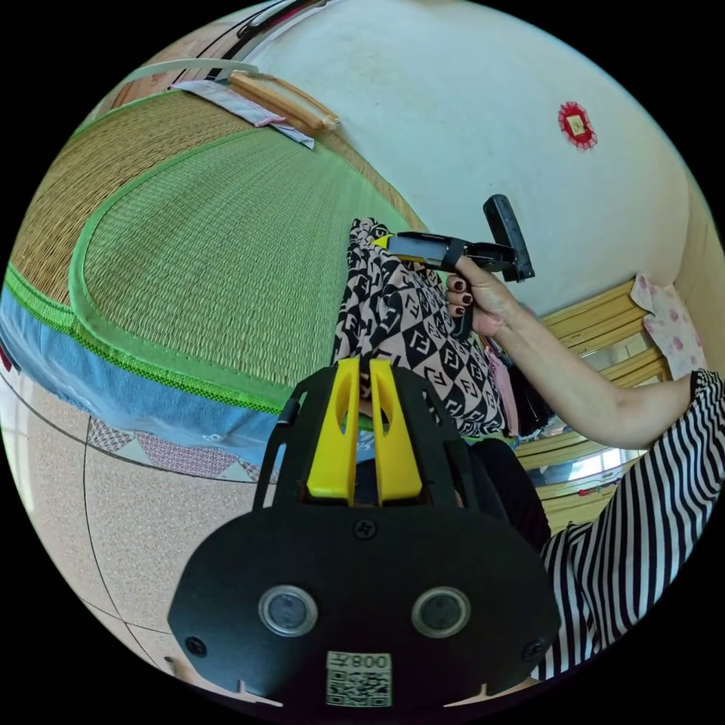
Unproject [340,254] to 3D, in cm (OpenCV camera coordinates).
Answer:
(-4.5, -20.0, 33.9)

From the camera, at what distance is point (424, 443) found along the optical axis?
0.075 meters

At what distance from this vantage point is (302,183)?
32.2 cm

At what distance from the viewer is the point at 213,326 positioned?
0.504ft

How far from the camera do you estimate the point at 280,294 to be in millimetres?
219

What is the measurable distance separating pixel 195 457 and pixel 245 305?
2.347ft

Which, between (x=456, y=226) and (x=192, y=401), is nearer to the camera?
(x=192, y=401)

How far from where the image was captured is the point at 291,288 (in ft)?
0.765

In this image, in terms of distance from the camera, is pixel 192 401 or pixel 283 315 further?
pixel 283 315

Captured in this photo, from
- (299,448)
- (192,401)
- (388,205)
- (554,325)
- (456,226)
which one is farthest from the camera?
(554,325)

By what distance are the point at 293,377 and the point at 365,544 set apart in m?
0.176

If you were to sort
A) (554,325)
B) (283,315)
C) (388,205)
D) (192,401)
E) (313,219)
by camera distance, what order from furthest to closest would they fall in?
(554,325)
(388,205)
(313,219)
(283,315)
(192,401)

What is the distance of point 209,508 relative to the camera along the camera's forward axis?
516mm

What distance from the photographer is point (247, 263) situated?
19.5cm

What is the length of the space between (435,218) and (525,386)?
1.333 metres

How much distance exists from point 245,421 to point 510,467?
62.6 centimetres

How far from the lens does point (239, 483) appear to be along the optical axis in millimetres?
642

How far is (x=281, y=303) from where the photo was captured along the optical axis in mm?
217

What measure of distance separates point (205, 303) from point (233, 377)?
0.242ft

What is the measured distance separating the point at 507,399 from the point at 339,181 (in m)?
1.356

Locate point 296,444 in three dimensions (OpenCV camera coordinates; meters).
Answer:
(-0.027, 0.029, 0.074)

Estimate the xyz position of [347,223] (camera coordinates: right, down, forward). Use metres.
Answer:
(-0.041, -0.315, 0.398)

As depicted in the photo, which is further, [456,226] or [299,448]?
[456,226]
